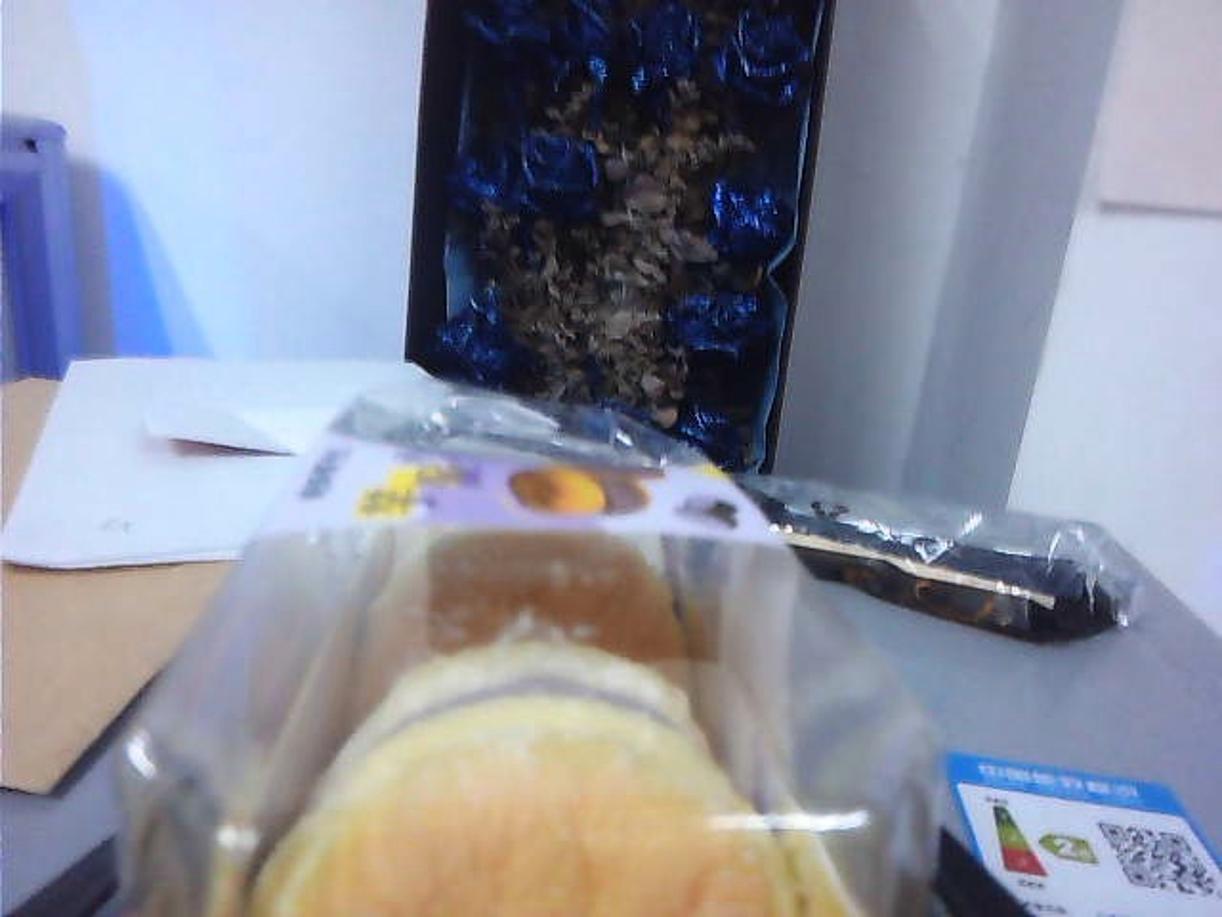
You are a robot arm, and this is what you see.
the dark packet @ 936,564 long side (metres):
0.093
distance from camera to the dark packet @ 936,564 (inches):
9.3
